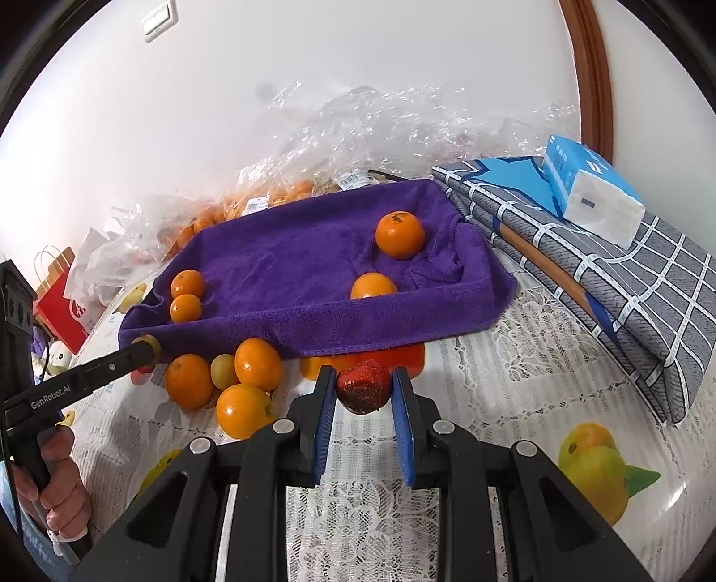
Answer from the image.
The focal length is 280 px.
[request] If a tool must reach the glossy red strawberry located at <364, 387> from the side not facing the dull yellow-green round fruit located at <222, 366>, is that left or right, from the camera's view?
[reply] right
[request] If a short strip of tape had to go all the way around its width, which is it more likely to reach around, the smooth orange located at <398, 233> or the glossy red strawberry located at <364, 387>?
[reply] the glossy red strawberry
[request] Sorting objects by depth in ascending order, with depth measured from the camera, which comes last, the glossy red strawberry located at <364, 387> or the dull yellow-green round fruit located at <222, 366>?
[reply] the dull yellow-green round fruit
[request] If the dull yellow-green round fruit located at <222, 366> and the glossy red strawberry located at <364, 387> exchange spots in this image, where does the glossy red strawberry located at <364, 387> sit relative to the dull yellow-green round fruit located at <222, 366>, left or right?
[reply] left
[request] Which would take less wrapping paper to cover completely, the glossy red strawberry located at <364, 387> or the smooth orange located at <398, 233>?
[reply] the glossy red strawberry
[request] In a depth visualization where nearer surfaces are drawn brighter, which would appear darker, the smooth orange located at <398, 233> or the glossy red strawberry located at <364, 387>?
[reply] the smooth orange
